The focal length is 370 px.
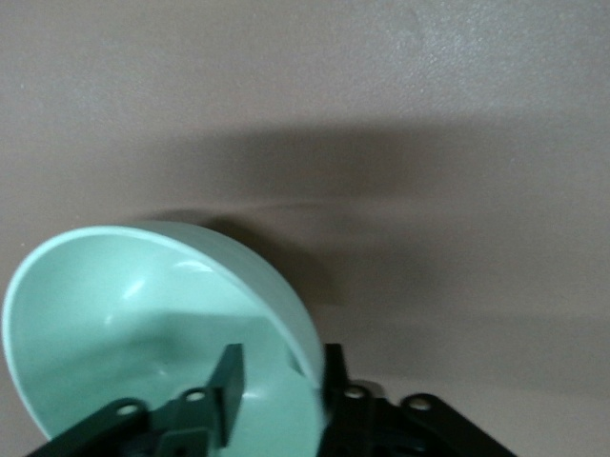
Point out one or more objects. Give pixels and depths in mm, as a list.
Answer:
- green bowl (124, 315): 174 mm

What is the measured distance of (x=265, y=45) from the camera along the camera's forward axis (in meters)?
0.14

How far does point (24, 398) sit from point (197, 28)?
16.1 cm

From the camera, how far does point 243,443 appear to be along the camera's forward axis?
0.17 m

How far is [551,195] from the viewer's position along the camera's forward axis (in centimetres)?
12.9

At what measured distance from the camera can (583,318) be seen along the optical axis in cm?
13.9

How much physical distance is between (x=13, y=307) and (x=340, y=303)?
5.05 inches

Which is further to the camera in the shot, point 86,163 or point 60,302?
point 86,163

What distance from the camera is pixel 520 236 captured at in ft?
0.45

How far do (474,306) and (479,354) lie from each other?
0.076 feet

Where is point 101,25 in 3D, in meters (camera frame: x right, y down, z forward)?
(-0.084, -0.083, 0.148)

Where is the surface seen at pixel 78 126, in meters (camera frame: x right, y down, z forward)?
(-0.105, -0.048, 0.167)

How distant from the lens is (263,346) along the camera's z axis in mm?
178

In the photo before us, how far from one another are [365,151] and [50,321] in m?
0.14

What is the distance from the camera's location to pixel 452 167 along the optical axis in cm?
13.4

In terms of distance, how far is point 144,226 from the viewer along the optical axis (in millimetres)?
131

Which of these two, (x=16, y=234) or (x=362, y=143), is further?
(x=16, y=234)

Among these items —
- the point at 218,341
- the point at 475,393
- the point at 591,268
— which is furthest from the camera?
the point at 218,341
